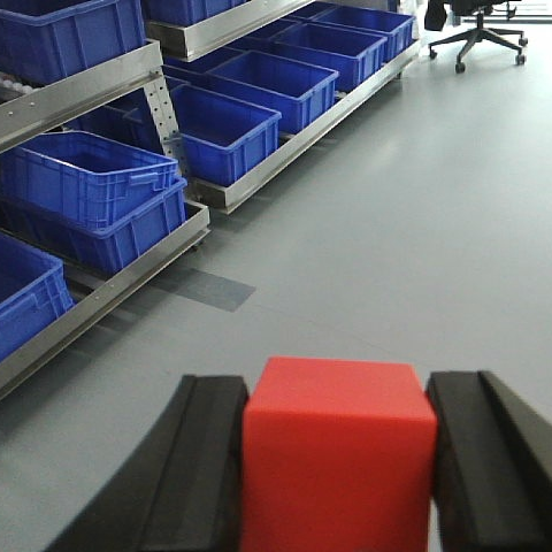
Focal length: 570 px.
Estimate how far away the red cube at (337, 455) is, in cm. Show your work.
Physical span: about 3.3 cm
Edges: (242, 453), (434, 459)
Span in the image = sqrt((434 - 242)^2 + (459 - 453)^2) = 192 px
Distance = focal length * physical span / span in the image = 570 * 3.3 / 192 = 9.8 cm
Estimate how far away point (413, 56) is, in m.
3.286
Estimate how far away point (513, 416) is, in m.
0.093
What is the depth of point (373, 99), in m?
3.197
